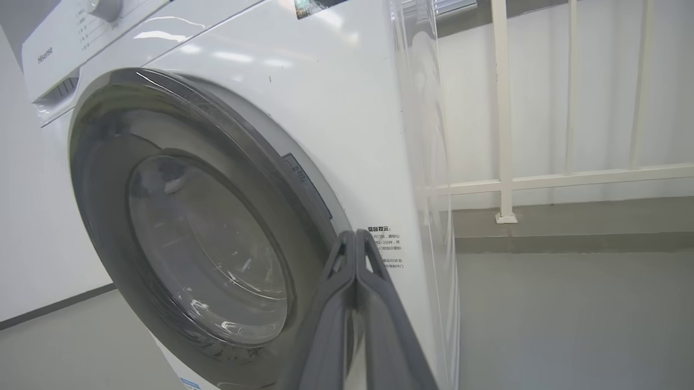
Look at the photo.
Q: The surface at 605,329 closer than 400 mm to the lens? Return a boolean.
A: False
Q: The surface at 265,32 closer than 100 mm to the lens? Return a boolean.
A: False
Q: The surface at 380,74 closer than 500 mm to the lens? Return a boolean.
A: True
